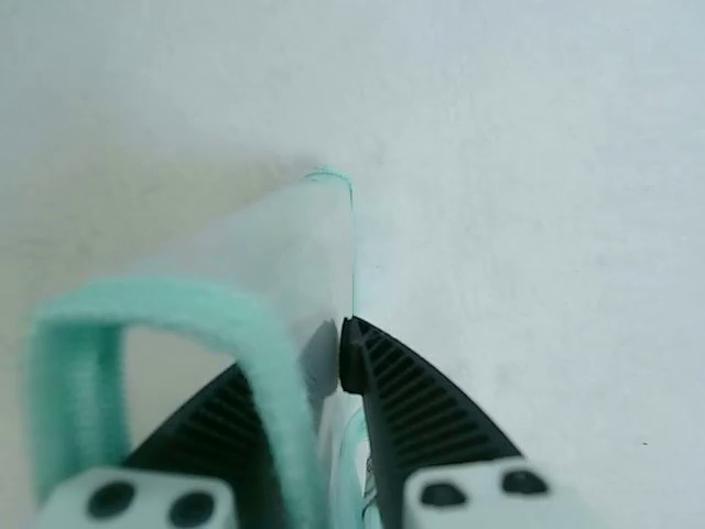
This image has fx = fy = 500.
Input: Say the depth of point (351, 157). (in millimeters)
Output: ~279 millimeters
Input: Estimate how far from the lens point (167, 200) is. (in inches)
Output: ~11.0 inches
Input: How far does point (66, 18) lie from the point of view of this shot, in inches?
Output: ~10.9 inches
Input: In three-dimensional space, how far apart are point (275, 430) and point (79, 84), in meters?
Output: ~0.263 meters
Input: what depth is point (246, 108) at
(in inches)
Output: ~10.9 inches
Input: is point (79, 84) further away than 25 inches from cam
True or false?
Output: False
